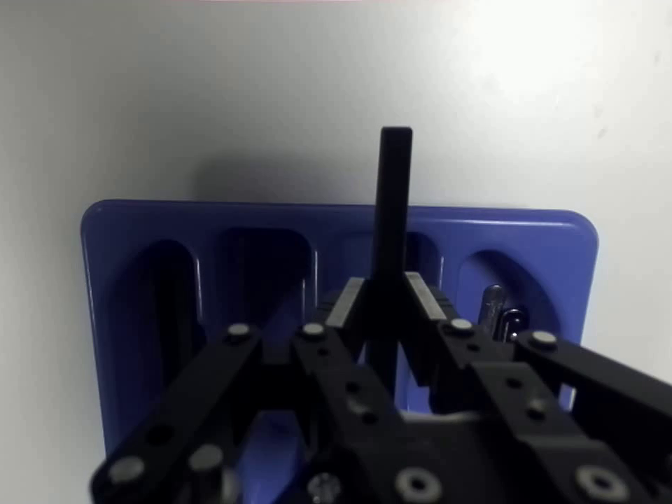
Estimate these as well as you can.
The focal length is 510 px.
Camera distance of the spot at pixel <489, 463> in mm?

85 millimeters

Can you see whether the spot at pixel <472, 61> or the spot at pixel <43, 412> is farther from the camera?

the spot at pixel <43, 412>

Could you work out the distance between the spot at pixel <500, 175> and the blue cutlery tray at <162, 213> in mm?

197 millimeters

Can you tell how far the blue cutlery tray at <162, 213> is from the camera in mm?

274 millimeters

What's the depth to the spot at pixel <111, 117> in mm?

309 millimeters

